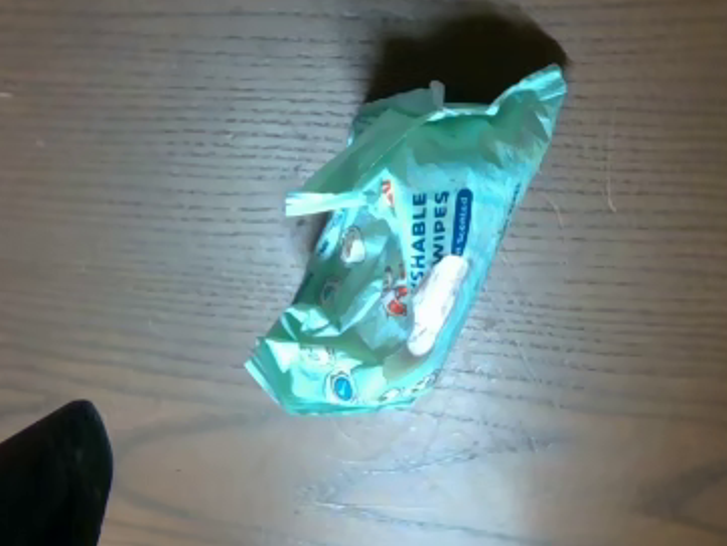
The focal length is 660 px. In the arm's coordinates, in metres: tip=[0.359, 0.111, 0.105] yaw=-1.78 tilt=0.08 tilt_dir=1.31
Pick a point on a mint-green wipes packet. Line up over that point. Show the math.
Mint-green wipes packet: pixel (405, 252)
Spot straight below the gripper: (442, 224)
Offset right in the picture ≈ -0.009 m
Offset up in the picture ≈ -0.007 m
Picture right, in the arm's axes = (cos(yaw), sin(yaw)) = (cos(-1.78), sin(-1.78)) = (-0.208, -0.978)
Picture up, in the arm's axes = (-sin(yaw), cos(yaw)) = (0.978, -0.208)
Move = offset right × picture right + offset up × picture up = -0.009 × (-0.208, -0.978) + (-0.007) × (0.978, -0.208) = (-0.005, 0.010) m
Goal = tip + move = (0.359, 0.111) + (-0.005, 0.010) = (0.354, 0.121) m
Length of the move = √((-0.005)² + 0.010²) = 0.011 m
Lined up before moving (within 0.02 m)? 0.011 < 0.02, so yes
